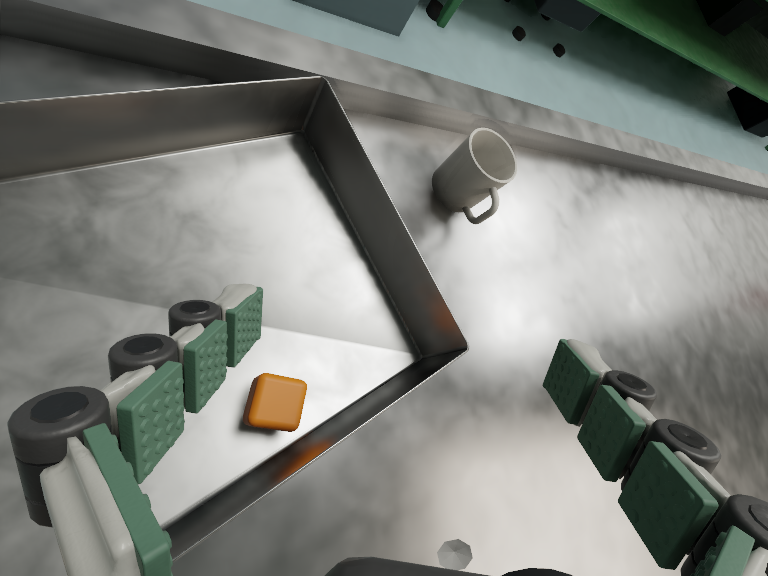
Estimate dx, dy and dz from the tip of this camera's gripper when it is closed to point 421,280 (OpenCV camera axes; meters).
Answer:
(0.035, -0.028, 0.287)

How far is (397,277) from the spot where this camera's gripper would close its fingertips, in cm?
32.4

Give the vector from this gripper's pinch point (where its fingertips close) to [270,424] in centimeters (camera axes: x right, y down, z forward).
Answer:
(-11.5, 10.7, 19.5)

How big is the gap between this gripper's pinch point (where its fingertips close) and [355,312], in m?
0.325

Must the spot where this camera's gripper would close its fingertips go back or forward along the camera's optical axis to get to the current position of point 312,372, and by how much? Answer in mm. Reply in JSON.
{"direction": "forward", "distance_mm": 275}

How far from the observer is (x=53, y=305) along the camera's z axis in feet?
1.101

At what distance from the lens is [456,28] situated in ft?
8.071

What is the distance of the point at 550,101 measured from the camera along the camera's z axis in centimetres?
274.3

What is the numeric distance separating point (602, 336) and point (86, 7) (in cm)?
86.3

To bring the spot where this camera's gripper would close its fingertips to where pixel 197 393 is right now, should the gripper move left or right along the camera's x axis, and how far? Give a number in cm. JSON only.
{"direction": "left", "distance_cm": 6.2}

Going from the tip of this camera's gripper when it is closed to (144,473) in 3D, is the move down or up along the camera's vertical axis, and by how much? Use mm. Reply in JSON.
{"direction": "down", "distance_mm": 23}

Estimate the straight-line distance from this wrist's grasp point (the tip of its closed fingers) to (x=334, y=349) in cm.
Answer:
30.8

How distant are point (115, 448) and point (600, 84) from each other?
4.103m

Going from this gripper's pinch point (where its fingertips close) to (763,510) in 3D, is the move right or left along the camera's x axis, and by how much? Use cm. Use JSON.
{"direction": "right", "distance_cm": 6.9}

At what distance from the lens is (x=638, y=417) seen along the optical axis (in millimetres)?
103

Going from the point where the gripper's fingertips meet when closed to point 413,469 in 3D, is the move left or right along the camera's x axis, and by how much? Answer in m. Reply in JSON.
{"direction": "right", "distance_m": 0.026}

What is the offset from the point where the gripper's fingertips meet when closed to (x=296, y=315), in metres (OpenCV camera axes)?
(-0.112, 0.013, 0.286)

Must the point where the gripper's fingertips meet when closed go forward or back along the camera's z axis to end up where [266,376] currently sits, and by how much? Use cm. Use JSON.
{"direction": "forward", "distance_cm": 20.6}

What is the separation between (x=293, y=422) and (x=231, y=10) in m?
2.017

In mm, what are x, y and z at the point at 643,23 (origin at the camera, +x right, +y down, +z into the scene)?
(1918, -1955, 2738)
